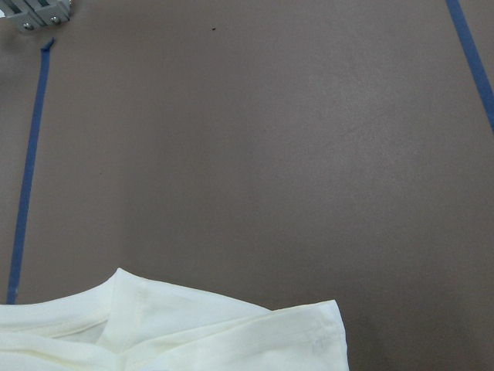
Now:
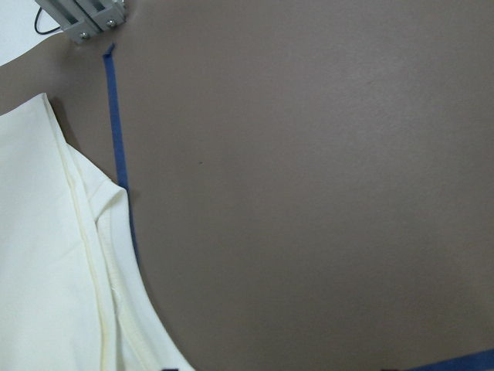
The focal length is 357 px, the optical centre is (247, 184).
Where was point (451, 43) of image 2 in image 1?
[287, 146]
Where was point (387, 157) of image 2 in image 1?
[200, 227]
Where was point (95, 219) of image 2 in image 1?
out of view
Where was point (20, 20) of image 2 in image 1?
out of view
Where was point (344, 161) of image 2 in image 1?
[169, 220]
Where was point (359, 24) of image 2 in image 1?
[230, 103]
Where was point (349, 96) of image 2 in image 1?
[196, 165]
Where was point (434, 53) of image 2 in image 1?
[271, 150]
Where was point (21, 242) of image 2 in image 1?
out of view
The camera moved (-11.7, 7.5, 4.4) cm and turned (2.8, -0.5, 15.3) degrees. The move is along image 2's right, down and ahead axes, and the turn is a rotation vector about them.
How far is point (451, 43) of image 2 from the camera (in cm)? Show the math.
Match in image 1: (287, 146)
Lens distortion: small
Corrected for the turn = (287, 146) rotated by (-2.8, 0.5, -15.3) degrees = (281, 154)
Shift in x = 281 - 451 = -170 px
Pixels from centre = 281 - 247 = 34 px
Depth = (focal length · move right - pixels from centre · move ahead) / shift = (357 · (-11.7) - 34 · 4.4) / (-170) = (-4176.9 - 149.6) / (-170) = -4326.5 / (-170) = 25.4 cm
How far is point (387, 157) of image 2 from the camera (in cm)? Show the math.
Match in image 1: (200, 227)
Lens distortion: small
Corrected for the turn = (200, 227) rotated by (-2.8, 0.5, -15.3) degrees = (218, 255)
Shift in x = 218 - 387 = -169 px
Pixels from centre = 218 - 247 = -29 px
Depth = (focal length · move right - pixels from centre · move ahead) / shift = (357 · (-11.7) - (-29) · 4.4) / (-169) = (-4176.9 - (-127.6)) / (-169) = -4049.3 / (-169) = 24.0 cm
